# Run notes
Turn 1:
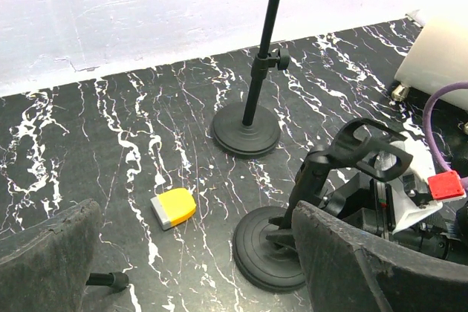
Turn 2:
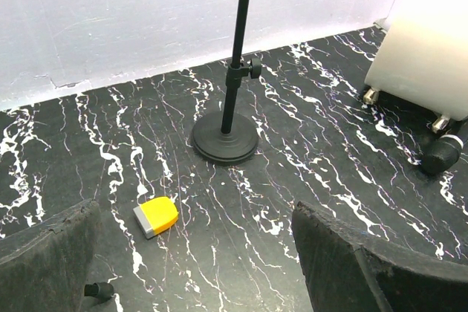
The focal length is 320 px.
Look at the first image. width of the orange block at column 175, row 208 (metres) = 0.05
